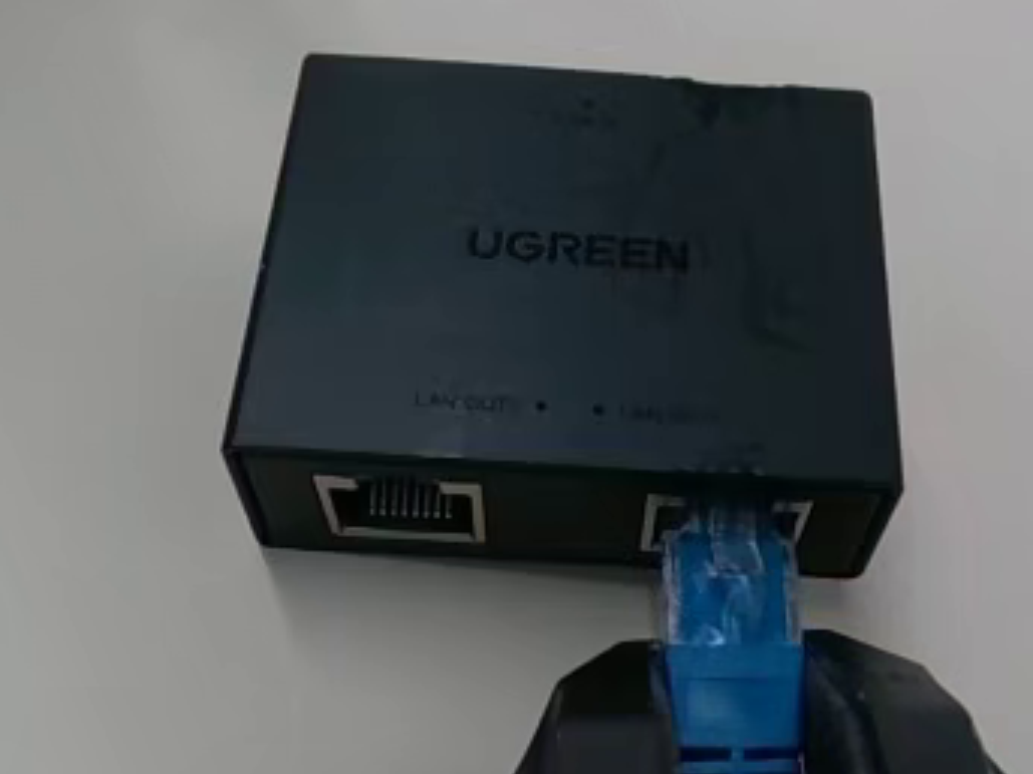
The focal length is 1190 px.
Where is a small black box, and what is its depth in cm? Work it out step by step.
Location: (573, 305)
Opposite edges: (255, 298), (887, 331)
Size in pixels = √((887 - 255)² + (331 - 298)²) = 633 px
True size ≈ 5.4 cm
Depth = focal length × true size / size in pixels = 1190 × 5.4 / 633 = 10.2 cm
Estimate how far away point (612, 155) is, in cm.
11.0
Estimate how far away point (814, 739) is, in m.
0.085
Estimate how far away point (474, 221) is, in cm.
10.5
